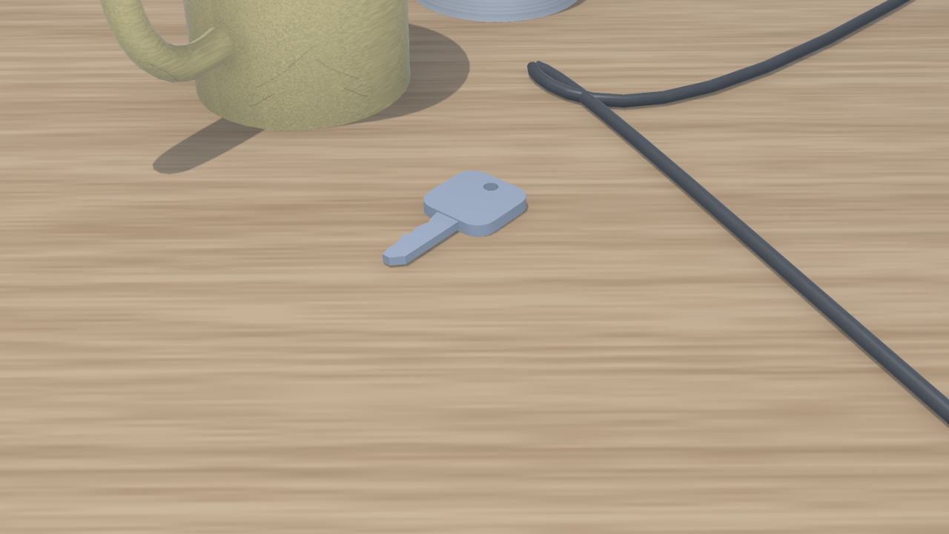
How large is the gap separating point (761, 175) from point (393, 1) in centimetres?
11.5

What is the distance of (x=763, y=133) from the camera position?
1.160ft

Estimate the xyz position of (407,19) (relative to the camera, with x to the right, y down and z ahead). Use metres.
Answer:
(-0.020, -0.074, 0.368)

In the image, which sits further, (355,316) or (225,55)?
(225,55)

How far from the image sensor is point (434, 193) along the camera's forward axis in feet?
1.05

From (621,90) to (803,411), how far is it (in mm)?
147

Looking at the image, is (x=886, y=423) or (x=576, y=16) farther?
(x=576, y=16)

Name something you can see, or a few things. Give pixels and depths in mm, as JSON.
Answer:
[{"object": "key", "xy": [461, 212], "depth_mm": 314}]

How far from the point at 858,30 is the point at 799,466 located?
21.4cm

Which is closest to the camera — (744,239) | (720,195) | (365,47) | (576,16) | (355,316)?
(355,316)

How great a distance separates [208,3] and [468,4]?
104 millimetres

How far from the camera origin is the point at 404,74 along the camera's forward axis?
1.221 ft

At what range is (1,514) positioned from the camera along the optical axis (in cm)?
23.4

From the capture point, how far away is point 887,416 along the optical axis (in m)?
0.26

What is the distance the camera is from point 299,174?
336mm

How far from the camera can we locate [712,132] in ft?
1.16

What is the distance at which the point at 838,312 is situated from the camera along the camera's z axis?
279 millimetres

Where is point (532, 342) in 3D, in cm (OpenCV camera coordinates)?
(1.3, 1.7, 27.6)
